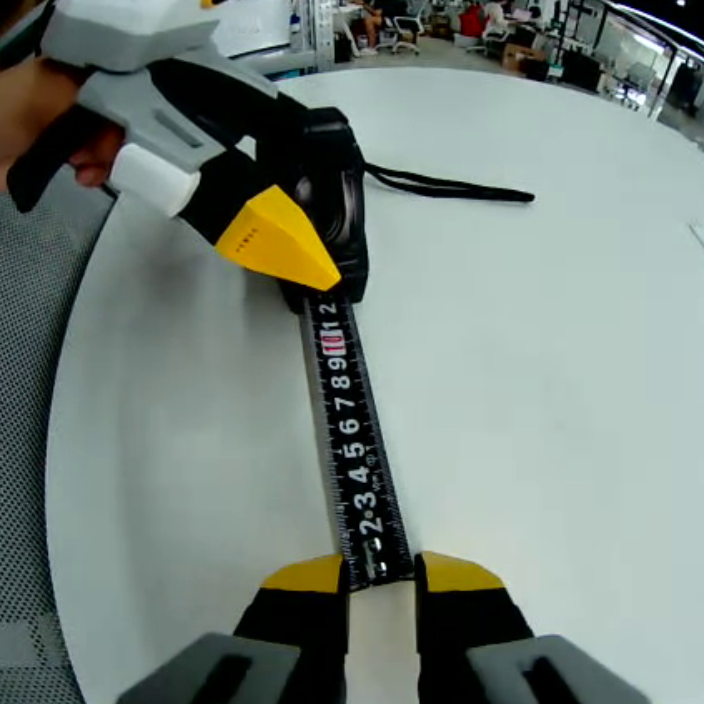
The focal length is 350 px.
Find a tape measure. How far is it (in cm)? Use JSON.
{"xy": [366, 515], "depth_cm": 11.9}
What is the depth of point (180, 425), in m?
0.144
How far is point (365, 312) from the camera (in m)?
0.172
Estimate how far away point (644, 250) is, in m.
0.212
